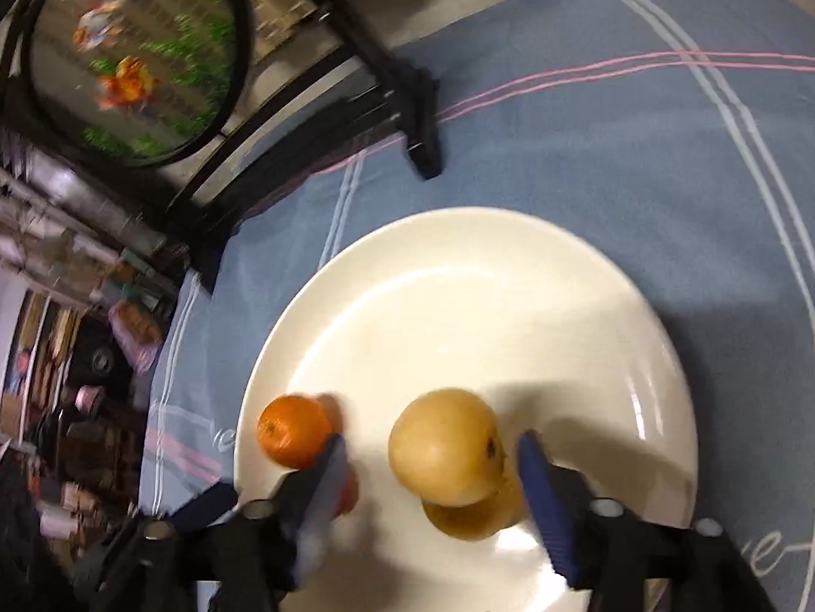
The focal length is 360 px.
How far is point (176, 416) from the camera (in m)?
0.353
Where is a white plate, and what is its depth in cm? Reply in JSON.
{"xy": [492, 303], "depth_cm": 17.4}
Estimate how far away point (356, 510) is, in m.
0.186
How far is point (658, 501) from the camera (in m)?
0.100
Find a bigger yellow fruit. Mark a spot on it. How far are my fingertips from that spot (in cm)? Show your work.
Where the fingertips would meet: pixel (437, 446), depth ≈ 12.9 cm
Bigger yellow fruit: pixel (446, 455), depth ≈ 10.4 cm
Forward = object depth - fingertip depth = 10.4 - 12.9 = -2.5 cm
Right of the fingertips ≈ 0.3 cm
Down from the fingertips ≈ -0.4 cm
Total distance = √(forward² + right² + down²) = √((-2.5)² + 0.3² + (-0.4)²) = 2.5 cm
